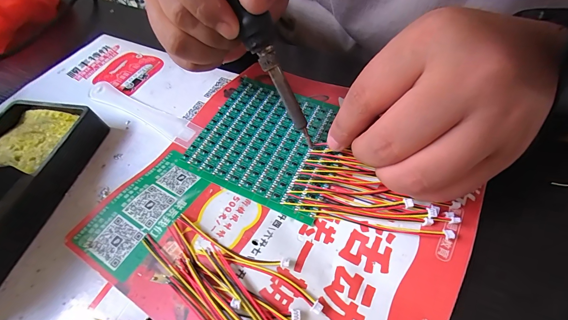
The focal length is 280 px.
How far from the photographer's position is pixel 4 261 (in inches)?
6.39

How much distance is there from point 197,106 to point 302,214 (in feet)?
0.427

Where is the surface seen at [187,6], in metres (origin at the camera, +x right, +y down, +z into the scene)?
(-0.050, -0.079, 0.146)

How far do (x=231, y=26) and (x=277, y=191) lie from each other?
9.8 centimetres

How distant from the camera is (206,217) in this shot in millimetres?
171

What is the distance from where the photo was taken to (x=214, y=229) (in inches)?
6.56

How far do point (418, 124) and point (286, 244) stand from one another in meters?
0.093

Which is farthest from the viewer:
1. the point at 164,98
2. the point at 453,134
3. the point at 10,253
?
the point at 164,98

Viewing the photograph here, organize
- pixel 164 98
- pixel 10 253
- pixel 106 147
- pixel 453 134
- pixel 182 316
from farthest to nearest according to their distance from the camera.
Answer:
pixel 164 98
pixel 106 147
pixel 10 253
pixel 182 316
pixel 453 134

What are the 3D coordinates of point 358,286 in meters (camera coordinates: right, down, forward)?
(0.038, 0.065, 0.144)

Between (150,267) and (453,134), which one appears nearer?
(453,134)

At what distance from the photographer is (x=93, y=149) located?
0.213 meters

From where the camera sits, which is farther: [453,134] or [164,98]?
[164,98]

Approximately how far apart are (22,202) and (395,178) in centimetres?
21.3

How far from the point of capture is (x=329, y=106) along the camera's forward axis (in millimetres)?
212

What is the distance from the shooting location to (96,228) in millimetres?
169

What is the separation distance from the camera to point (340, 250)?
155 mm

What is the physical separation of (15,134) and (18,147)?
0.014m

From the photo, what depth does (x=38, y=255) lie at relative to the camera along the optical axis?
17.0cm

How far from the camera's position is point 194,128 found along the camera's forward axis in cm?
21.4

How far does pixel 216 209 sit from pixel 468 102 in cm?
14.2

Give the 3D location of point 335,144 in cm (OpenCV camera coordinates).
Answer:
(3.2, -1.0, 17.7)

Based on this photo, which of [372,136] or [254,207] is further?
[254,207]
